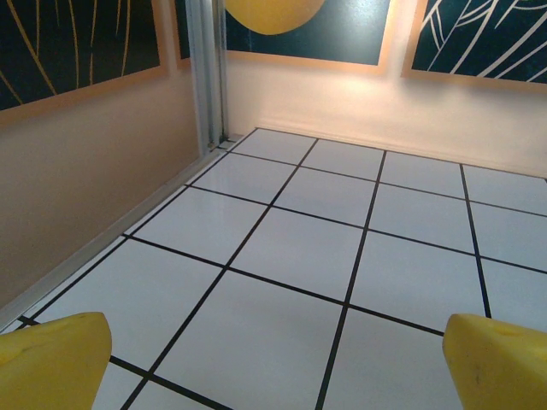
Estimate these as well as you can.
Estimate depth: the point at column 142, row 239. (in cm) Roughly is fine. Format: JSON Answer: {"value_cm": 30}
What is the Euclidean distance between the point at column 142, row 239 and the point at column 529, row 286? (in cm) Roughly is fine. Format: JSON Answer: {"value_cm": 33}
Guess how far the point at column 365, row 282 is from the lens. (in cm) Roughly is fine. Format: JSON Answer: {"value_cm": 27}
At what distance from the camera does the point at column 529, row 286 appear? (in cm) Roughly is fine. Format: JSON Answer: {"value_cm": 27}
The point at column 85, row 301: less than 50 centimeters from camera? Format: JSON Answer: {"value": true}
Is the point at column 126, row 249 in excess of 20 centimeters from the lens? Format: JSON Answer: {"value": true}
